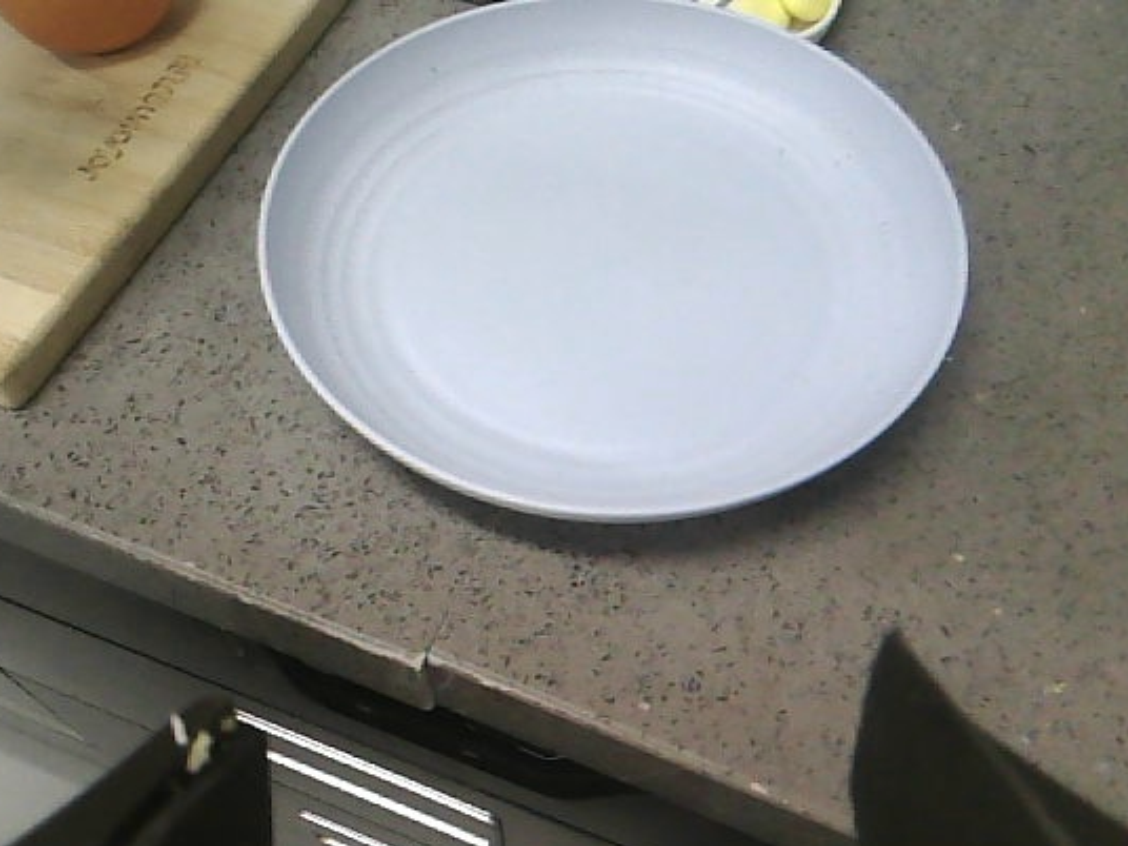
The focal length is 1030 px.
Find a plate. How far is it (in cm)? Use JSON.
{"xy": [617, 262], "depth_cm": 36.2}
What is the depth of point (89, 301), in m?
0.35
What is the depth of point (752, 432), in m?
0.32
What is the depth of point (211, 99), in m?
0.39
